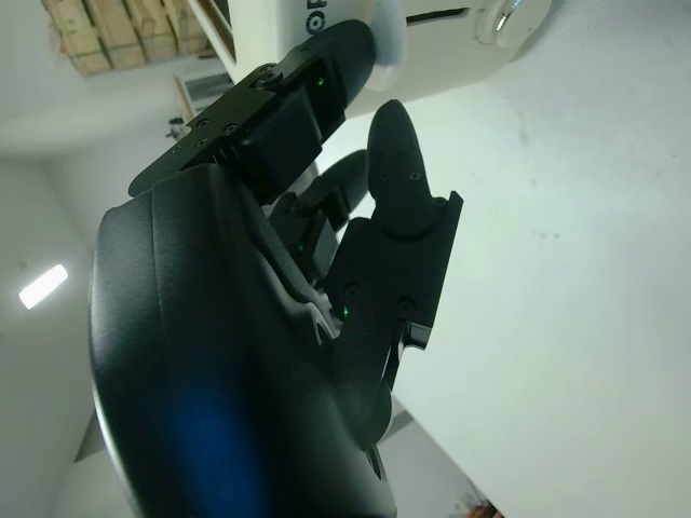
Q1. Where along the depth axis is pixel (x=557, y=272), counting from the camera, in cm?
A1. ~23.3cm

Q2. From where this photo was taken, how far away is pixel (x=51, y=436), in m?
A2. ~2.189m

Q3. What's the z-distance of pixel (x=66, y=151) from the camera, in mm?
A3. ~3186mm

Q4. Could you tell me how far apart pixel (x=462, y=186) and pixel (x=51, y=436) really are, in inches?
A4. ~124.4in

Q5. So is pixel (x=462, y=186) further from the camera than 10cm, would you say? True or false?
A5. True

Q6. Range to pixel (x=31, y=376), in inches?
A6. ~88.3in

